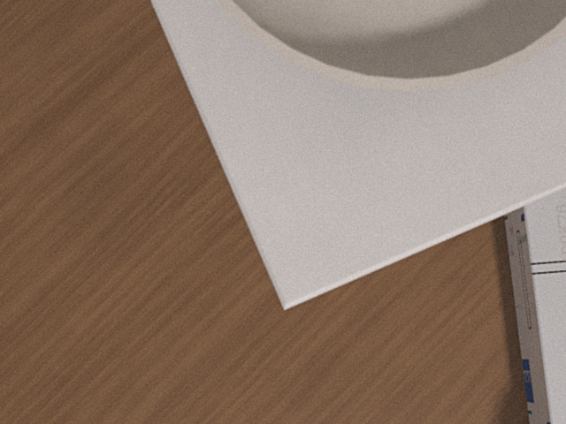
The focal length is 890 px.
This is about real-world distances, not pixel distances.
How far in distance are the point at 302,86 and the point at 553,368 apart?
252 mm

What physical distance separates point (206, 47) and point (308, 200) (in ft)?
0.161

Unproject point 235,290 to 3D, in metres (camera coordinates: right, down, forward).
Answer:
(-0.025, 0.041, 0.470)

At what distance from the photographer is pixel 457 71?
212mm

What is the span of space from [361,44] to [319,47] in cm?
1.2

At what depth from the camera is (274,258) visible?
22.8 centimetres

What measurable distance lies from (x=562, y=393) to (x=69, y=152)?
28.0cm

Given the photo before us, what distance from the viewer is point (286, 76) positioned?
0.773 feet

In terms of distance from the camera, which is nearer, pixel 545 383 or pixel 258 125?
pixel 258 125

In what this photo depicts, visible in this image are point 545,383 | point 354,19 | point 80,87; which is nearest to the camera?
point 354,19

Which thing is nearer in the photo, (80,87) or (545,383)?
(545,383)

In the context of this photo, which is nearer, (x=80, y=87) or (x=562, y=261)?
(x=562, y=261)

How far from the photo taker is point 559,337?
1.407 feet

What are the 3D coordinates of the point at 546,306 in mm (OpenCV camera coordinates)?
(127, 45, 431)

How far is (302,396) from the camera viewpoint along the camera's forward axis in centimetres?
46.2

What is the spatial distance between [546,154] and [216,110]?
87 mm

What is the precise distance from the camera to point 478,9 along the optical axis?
23.3 cm

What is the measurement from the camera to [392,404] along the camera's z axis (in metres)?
0.461

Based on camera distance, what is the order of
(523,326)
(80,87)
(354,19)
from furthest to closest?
(80,87) → (523,326) → (354,19)

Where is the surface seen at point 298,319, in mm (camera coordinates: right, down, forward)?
(8, 56, 468)

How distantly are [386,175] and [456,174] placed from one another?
0.018 meters

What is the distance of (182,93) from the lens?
48.8cm

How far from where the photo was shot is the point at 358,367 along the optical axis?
46.4 centimetres
